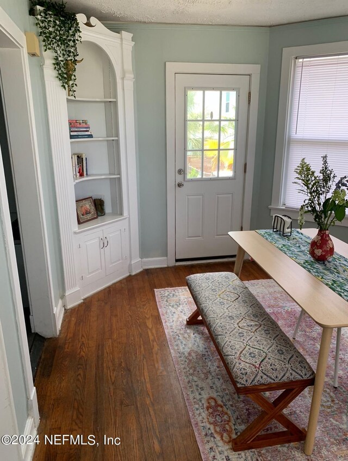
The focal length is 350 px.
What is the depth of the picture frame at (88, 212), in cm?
334.4
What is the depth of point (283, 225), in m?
2.691
